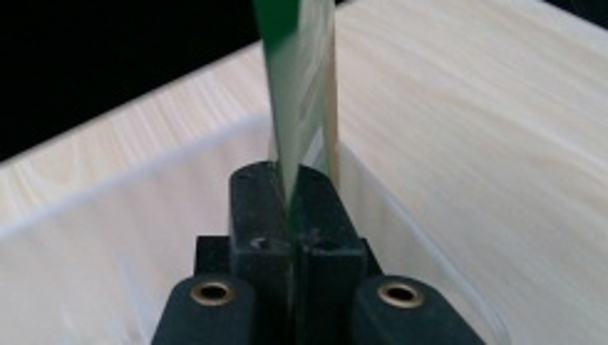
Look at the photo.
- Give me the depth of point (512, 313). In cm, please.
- Its depth is about 25.6 cm.
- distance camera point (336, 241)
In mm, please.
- Estimated at 78 mm.
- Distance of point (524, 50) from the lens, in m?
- About 0.379 m from the camera.
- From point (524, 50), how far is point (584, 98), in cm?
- About 5.5 cm, straight-line.
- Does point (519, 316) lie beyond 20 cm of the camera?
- yes
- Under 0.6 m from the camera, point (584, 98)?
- yes
